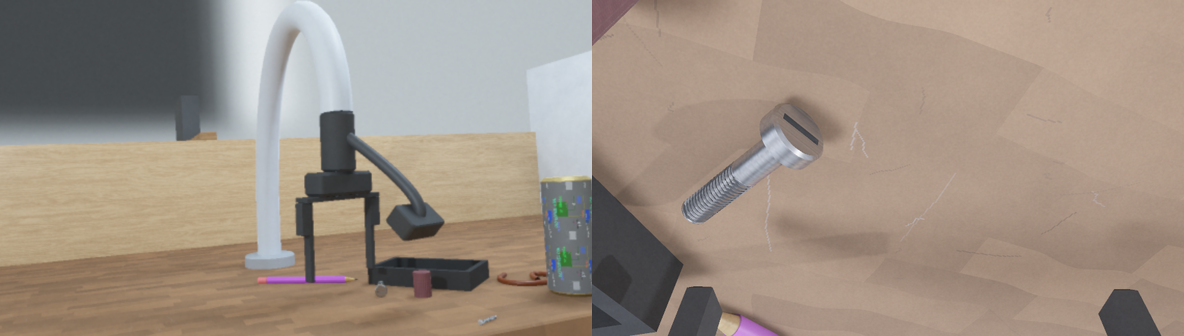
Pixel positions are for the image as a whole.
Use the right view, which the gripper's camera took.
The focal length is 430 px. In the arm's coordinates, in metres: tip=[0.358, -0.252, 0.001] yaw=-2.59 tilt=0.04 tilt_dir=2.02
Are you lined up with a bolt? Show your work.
Bolt: at (784, 144)
Spot straight below the gripper: (909, 214)
Gap right in the picture ≈ -0.030 m
Gap up in the picture ≈ 0.039 m
Picture right, in the arm's axes = (cos(yaw), sin(yaw)) = (cos(-2.59), sin(-2.59)) = (-0.852, -0.524)
Picture up, in the arm's axes = (-sin(yaw), cos(yaw)) = (0.524, -0.852)
Move = gap right * picture right + gap up * picture up = -0.030 * (-0.852, -0.524) + 0.039 * (0.524, -0.852) = (0.046, -0.018) m
New position = tip + move = (0.358, -0.252) + (0.046, -0.018) = (0.404, -0.270) m
Distance to move = sqrt(0.046^2 + (-0.018)^2) = 0.049 m
Lined up (within 0.02 m)? 0.049 >= 0.02, so no
